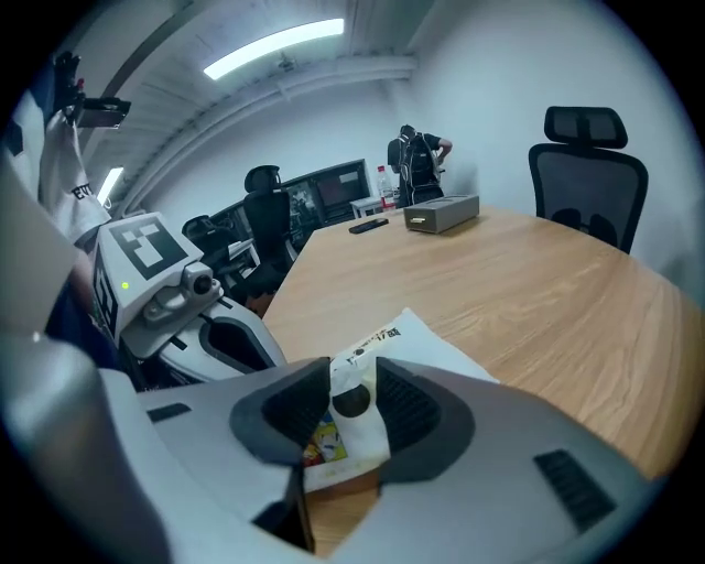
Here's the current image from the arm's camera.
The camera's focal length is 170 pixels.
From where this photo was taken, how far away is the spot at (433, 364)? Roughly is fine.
10 centimetres
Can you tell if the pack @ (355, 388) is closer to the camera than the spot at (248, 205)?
yes
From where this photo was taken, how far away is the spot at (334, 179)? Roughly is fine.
268 centimetres
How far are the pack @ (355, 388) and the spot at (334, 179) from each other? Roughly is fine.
320 centimetres
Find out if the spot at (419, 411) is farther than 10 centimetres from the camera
no
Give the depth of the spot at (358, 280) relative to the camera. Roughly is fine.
30 centimetres
